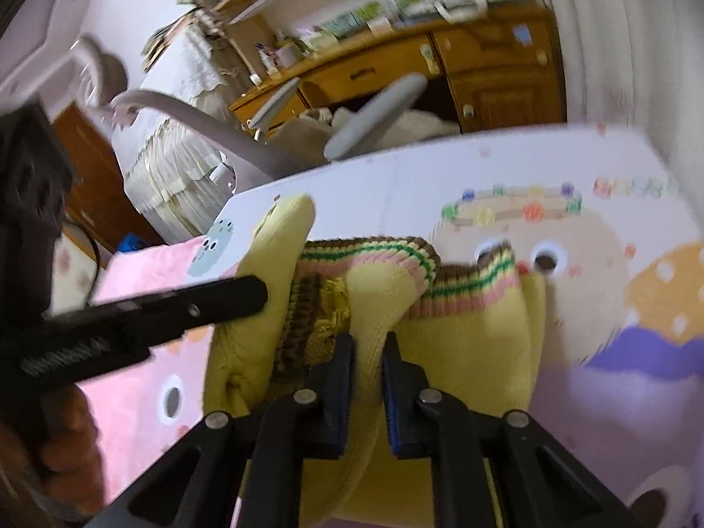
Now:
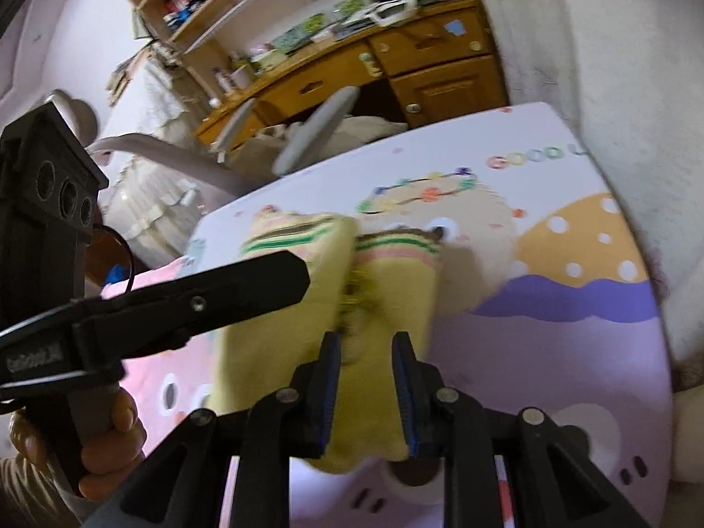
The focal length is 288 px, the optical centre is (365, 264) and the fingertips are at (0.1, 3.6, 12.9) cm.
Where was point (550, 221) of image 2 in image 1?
[658, 266]
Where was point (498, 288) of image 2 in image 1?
[609, 337]
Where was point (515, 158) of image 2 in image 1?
[621, 185]
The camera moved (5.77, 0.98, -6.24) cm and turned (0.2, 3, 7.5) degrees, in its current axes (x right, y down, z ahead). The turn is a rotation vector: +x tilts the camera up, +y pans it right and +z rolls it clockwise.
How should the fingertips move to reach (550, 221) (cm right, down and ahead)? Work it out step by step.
Same point in image 1: (658, 266)
Lens distortion: too large to triangulate
Estimated depth ≈ 20.6 cm
Right of the camera ≈ 15.7 cm
Down from the camera ≈ -3.7 cm
Offset = (right, down, depth) − fingertips = (15.7, -3.7, 20.6) − (0.1, 3.6, 12.9) = (15.6, -7.3, 7.7) cm
Would closing now pinch that exact spot? no
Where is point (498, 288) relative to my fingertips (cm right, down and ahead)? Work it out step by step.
Same point in image 1: (609, 337)
Lens distortion: too large to triangulate
Estimated depth ≈ 20.2 cm
Right of the camera ≈ 10.1 cm
Down from the camera ≈ 1.8 cm
Offset = (right, down, depth) − fingertips = (10.1, 1.8, 20.2) − (0.1, 3.6, 12.9) = (10.0, -1.8, 7.3) cm
Would closing now pinch that exact spot? no
